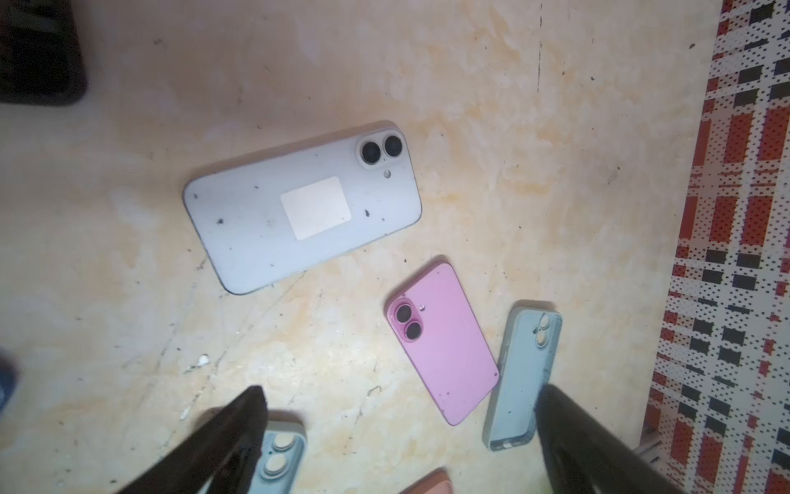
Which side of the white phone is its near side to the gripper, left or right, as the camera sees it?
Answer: Right
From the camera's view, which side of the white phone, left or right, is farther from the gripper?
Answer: Left
